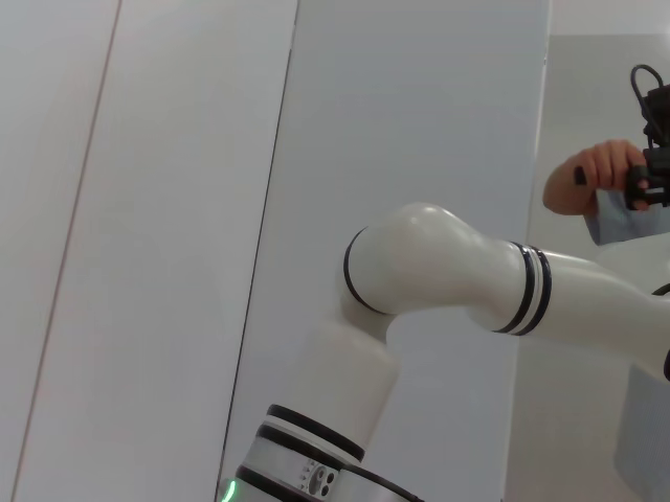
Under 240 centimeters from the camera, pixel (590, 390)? Yes.
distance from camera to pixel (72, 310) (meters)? 0.602 meters.
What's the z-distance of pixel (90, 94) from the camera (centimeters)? 59.5 centimeters.
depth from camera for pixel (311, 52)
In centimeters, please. 101.5 centimeters.
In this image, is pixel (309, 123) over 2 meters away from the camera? No.
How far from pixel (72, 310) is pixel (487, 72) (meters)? 0.681 meters.
